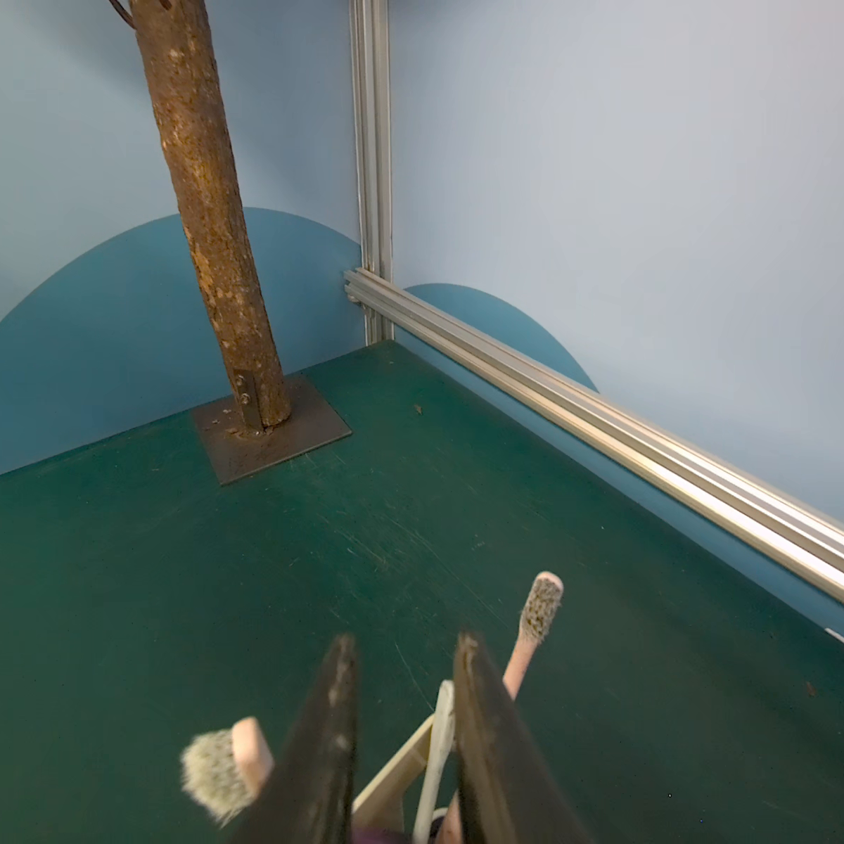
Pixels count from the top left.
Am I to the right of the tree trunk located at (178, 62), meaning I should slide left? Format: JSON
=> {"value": true}
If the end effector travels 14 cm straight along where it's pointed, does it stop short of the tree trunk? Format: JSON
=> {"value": true}
